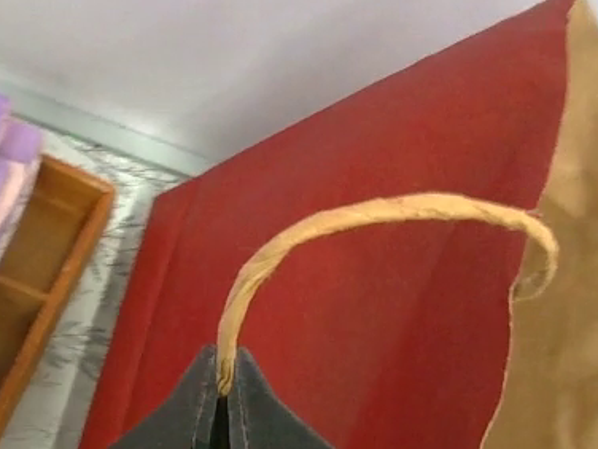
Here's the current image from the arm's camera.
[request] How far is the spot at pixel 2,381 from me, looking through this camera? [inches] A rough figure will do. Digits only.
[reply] 13
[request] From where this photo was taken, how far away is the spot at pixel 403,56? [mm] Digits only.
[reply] 380
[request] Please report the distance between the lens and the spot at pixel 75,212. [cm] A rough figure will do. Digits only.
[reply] 40
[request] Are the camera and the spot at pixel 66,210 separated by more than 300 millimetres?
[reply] yes
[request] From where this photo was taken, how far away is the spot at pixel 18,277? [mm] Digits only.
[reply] 366
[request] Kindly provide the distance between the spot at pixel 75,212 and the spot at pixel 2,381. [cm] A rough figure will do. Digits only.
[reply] 12
